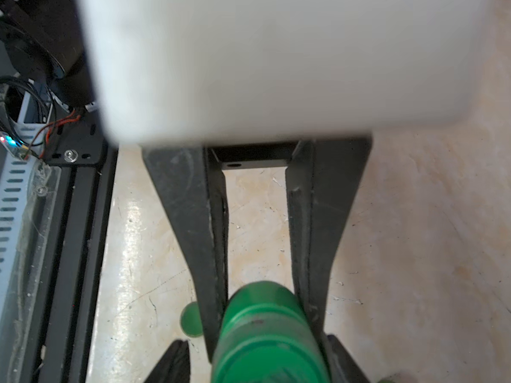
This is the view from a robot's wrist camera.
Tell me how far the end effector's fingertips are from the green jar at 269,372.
It measures 18 mm.

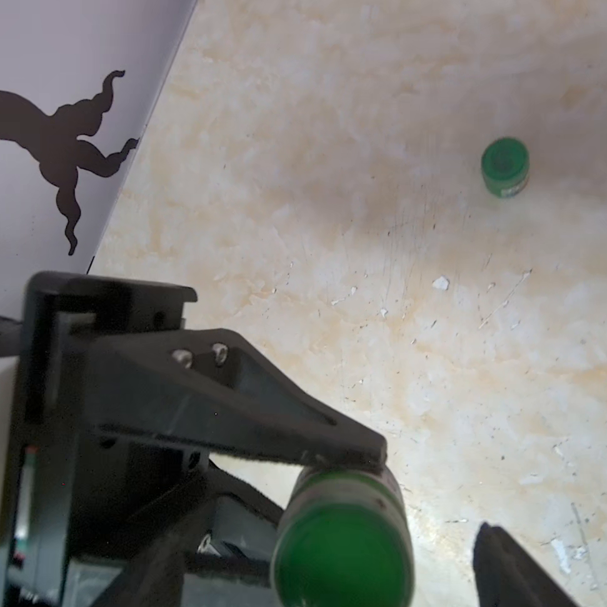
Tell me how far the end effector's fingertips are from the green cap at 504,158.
It measures 302 mm.

